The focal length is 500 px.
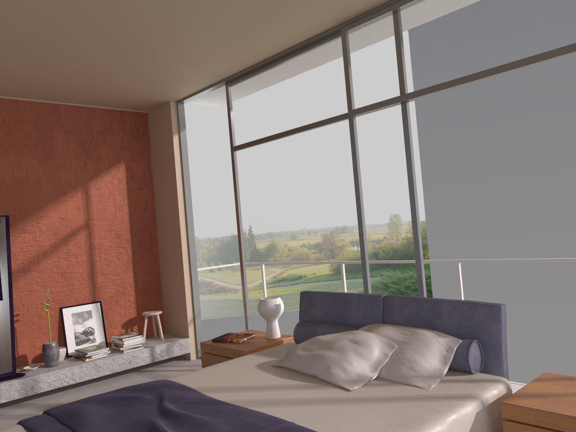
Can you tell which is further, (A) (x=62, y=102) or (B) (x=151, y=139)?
(B) (x=151, y=139)

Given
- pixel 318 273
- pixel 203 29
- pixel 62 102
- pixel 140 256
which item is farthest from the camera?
pixel 318 273

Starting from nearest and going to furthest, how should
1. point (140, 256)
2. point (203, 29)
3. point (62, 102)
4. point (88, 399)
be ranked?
point (88, 399) → point (203, 29) → point (62, 102) → point (140, 256)

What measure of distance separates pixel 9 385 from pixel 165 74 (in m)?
3.35

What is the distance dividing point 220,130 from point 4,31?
19.4m

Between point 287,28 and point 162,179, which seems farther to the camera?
point 162,179

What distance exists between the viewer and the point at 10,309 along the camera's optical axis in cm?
486

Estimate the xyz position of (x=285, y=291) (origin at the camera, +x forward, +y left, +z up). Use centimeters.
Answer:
(2299, 12, -346)

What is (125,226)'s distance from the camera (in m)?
6.18

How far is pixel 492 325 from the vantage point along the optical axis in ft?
9.55

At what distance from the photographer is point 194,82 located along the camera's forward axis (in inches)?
214

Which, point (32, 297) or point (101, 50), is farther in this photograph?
point (32, 297)

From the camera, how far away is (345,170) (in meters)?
23.3

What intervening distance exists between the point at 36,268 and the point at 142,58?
2613 millimetres

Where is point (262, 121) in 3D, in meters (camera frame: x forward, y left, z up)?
(23.17, 1.16, 4.40)

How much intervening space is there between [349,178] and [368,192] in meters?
1.09

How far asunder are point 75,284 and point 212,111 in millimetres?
18234

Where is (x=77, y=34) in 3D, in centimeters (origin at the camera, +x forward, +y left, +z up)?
(394, 167, 144)

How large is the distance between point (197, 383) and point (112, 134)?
4.00 metres

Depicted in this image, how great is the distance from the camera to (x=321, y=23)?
415 cm

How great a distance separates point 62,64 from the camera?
4.57 m

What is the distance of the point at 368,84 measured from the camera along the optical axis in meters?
23.5

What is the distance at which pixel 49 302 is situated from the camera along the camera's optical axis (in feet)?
18.1
